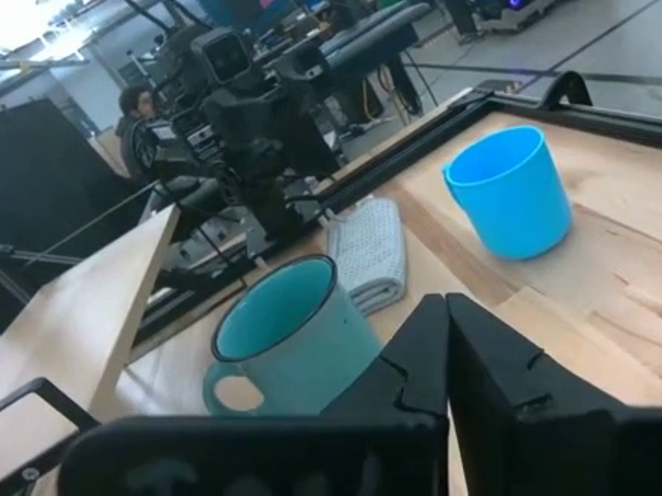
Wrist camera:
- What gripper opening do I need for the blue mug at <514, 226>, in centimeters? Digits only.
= 7.9
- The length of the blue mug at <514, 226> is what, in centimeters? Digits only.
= 11.6
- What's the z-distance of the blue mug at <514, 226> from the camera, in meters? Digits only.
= 0.400
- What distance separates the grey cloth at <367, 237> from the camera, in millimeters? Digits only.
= 566
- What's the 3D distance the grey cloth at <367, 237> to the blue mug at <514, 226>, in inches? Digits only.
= 8.3
